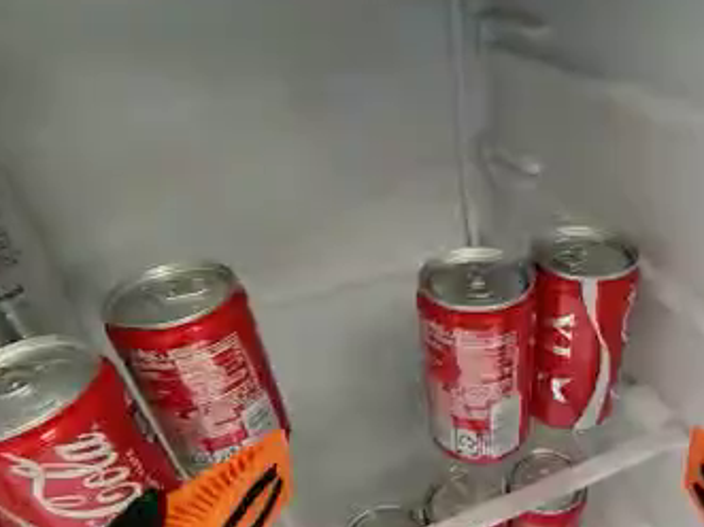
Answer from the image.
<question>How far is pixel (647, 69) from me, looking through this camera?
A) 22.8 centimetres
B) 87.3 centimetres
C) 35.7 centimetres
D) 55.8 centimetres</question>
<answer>A)</answer>
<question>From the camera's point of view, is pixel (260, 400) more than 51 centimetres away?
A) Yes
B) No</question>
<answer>B)</answer>
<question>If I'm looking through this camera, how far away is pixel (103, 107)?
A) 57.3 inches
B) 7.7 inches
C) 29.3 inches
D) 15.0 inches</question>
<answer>D)</answer>
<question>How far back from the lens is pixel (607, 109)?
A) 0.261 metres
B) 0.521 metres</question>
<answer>A)</answer>
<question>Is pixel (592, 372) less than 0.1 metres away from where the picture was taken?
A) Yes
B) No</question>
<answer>B)</answer>
